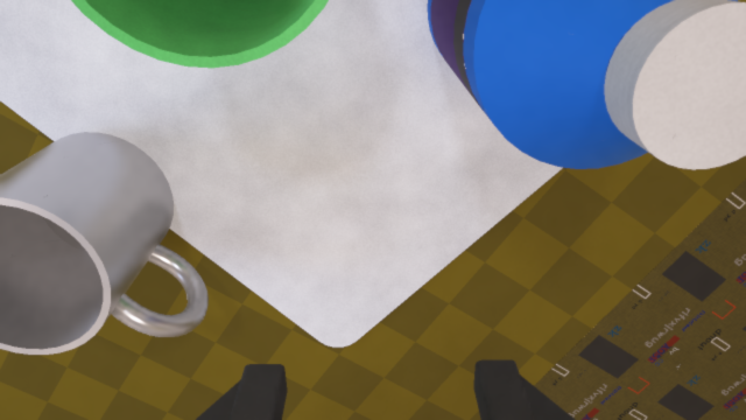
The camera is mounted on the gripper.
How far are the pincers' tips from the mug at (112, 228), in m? 0.154 m
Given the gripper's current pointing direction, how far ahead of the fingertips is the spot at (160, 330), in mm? 102 mm
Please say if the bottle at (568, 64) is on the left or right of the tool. Right
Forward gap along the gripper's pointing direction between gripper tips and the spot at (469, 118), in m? 0.173 m
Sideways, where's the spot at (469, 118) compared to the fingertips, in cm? 4.7 cm right
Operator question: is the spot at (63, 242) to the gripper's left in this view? Yes
